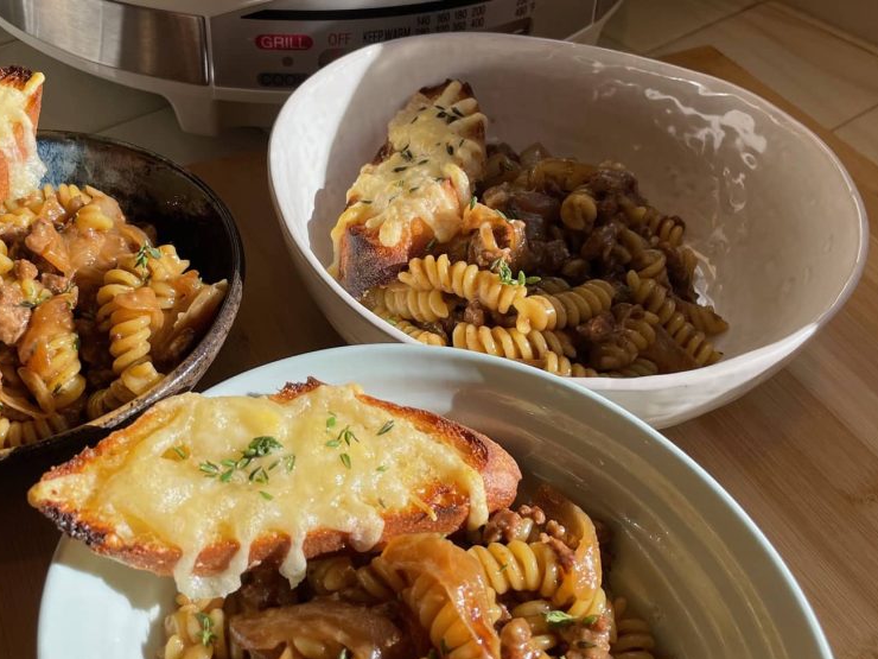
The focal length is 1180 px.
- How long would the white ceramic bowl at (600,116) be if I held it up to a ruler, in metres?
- 0.218 metres
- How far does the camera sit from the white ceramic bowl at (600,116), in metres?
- 0.453 metres
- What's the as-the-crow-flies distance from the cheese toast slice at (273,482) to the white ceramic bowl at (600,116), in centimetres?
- 24.0 centimetres
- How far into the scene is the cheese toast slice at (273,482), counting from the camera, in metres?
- 0.291 metres
